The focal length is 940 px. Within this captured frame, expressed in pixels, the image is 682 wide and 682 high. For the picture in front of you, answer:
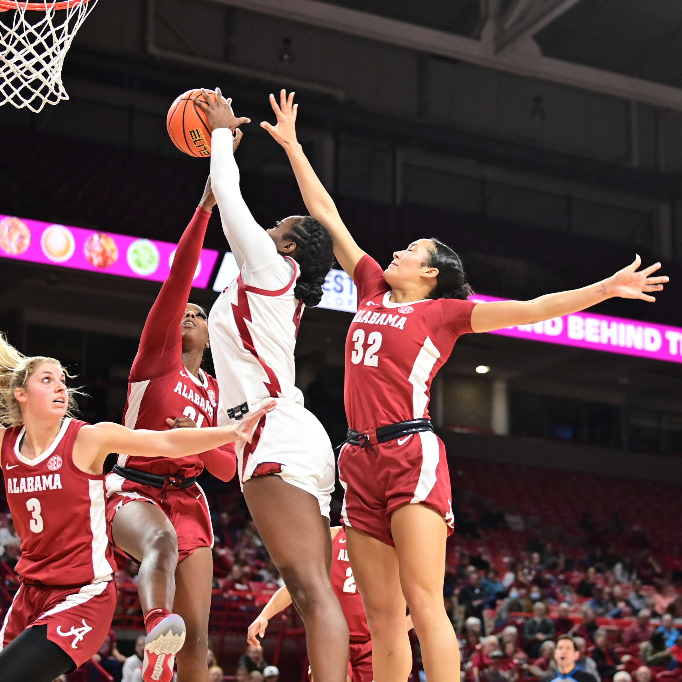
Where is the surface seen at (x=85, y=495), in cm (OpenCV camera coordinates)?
(-94, 57, 348)

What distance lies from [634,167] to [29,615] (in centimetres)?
1991

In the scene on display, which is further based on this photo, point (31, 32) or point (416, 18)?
point (416, 18)

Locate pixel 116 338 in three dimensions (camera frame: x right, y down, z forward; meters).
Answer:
(-4.35, -0.04, 18.30)

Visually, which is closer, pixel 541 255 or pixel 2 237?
pixel 2 237

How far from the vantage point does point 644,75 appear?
1944 centimetres

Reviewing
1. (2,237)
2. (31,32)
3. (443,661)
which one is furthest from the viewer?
(2,237)

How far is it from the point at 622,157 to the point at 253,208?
9811 mm

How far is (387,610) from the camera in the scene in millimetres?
3707

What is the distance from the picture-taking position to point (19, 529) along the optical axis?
138 inches

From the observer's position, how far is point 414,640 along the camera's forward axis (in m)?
11.2

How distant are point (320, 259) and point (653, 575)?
15.8 meters

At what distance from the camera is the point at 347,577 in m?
4.97

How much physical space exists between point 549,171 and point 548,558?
8878 mm

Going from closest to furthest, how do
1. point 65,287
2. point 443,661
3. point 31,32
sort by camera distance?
1. point 443,661
2. point 31,32
3. point 65,287

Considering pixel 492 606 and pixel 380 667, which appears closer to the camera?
pixel 380 667

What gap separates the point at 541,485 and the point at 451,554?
5.67 m

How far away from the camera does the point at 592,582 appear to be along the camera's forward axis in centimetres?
1502

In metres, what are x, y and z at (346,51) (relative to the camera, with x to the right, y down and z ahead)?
(0.10, -5.86, 19.11)

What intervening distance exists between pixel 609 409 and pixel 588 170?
607 centimetres

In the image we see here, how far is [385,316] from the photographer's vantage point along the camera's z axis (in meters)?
3.95

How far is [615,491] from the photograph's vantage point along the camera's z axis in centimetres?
2192

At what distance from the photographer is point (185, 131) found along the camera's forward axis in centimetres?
422
